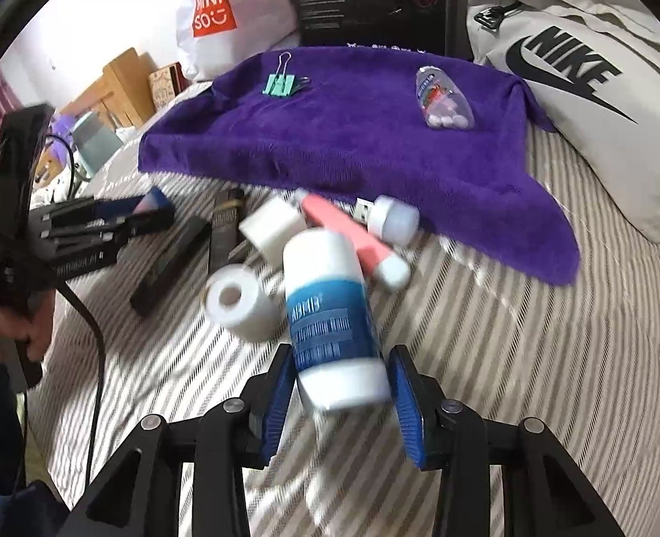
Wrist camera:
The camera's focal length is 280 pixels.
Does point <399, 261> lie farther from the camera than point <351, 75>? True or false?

false

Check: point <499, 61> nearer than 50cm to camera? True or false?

true

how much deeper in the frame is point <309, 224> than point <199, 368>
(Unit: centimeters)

3.3cm

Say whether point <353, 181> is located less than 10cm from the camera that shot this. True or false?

false

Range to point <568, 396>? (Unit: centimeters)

9.2cm

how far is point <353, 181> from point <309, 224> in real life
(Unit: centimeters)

3.7cm

